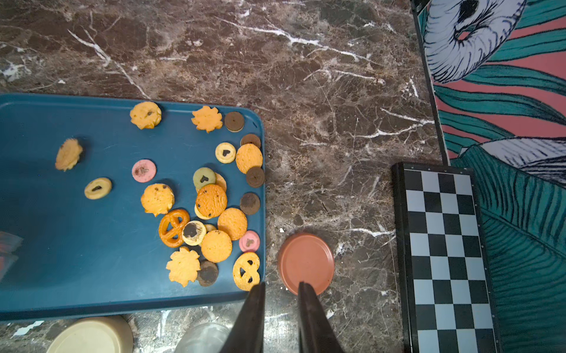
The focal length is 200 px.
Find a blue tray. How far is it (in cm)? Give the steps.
Location: (89, 266)
Edge pixels: (132, 100), (132, 311)
Size in pixels = 311 - 100 = 211 px
Real size: about 27.6 cm
Depth = focal length * real size / size in pixels = 200 * 27.6 / 211 = 26.2 cm
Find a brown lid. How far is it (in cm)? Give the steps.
Location: (305, 259)
Edge pixels: (277, 264), (334, 264)
Size in pixels = 334 - 277 = 57 px
Real size: about 8.3 cm
Depth = focal length * real size / size in pixels = 200 * 8.3 / 57 = 29.1 cm
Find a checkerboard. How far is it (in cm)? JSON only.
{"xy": [447, 299], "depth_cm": 29.5}
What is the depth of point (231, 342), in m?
0.06
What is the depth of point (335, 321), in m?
0.29
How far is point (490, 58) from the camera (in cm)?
37.1
